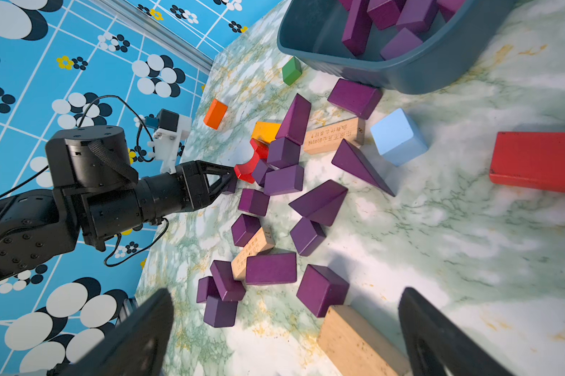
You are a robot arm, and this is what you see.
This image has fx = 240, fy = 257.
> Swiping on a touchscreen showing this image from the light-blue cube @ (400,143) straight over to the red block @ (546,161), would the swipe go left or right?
right
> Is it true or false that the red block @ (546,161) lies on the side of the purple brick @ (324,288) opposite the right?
false
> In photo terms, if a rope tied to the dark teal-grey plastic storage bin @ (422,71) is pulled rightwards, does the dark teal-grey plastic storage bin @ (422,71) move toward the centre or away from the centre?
away from the centre
